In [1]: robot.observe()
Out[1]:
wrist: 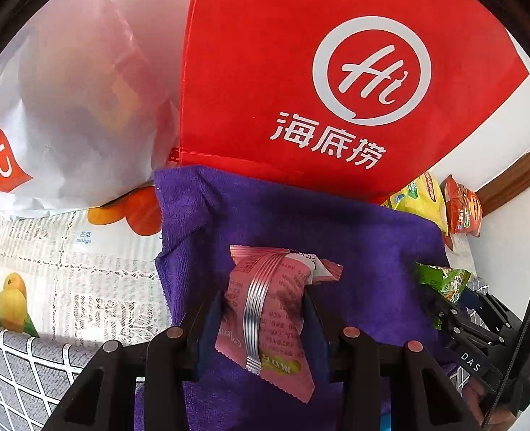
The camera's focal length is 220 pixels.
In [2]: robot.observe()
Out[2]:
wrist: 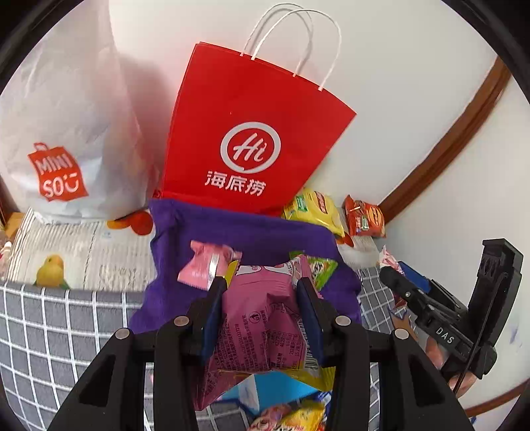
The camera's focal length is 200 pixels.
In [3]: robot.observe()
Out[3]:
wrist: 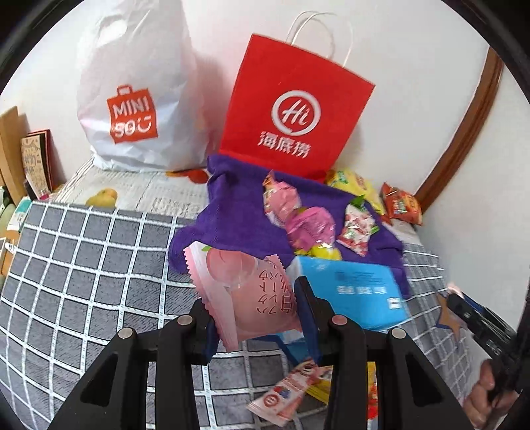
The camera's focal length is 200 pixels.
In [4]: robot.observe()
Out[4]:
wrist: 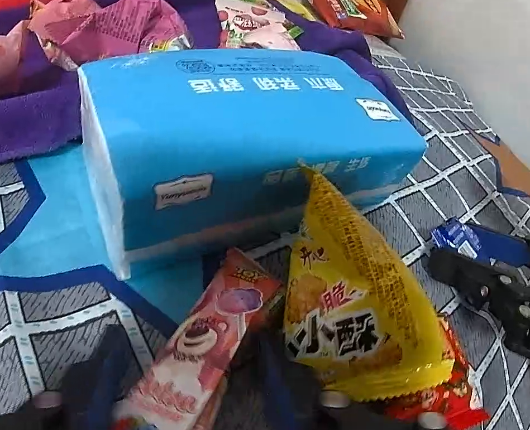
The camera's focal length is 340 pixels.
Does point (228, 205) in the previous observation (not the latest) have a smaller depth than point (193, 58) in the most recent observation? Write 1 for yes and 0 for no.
0

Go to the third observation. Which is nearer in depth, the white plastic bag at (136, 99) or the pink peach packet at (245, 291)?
The pink peach packet

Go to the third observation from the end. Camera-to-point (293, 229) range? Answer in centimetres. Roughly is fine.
41 centimeters

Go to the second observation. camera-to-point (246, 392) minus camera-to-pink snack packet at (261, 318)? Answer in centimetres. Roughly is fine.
10 centimeters

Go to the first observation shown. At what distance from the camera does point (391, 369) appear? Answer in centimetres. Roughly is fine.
6 centimeters

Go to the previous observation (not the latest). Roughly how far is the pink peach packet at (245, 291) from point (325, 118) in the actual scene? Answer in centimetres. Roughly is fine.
34 centimeters

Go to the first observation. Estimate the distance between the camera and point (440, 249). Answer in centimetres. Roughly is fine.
24 centimeters

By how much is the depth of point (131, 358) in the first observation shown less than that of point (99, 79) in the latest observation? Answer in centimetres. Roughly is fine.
6 centimeters

